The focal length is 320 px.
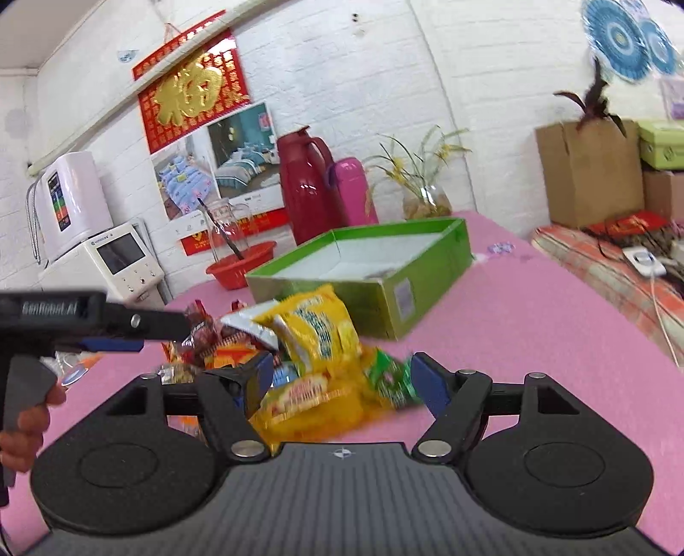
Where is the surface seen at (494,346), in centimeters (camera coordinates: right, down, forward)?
(13.1, 5.8, 25.5)

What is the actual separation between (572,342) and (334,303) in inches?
8.56

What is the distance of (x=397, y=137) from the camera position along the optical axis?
2.323 ft

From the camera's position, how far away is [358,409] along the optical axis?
222 mm

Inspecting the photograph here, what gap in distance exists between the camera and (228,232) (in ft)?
2.324

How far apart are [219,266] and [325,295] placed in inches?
20.23

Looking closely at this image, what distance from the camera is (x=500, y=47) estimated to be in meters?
0.576

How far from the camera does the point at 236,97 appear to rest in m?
0.697

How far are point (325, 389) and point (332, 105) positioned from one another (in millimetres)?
697

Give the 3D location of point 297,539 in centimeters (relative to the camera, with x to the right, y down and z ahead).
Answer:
(-0.7, 3.8, 3.5)

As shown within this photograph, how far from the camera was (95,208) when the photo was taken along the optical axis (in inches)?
28.78

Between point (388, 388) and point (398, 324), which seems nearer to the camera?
point (388, 388)

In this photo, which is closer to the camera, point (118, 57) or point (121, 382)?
point (121, 382)

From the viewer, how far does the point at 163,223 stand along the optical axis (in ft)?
2.814

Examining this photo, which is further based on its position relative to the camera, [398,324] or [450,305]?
[450,305]

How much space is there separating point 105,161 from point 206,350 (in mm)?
923

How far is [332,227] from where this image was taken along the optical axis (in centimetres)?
69.4
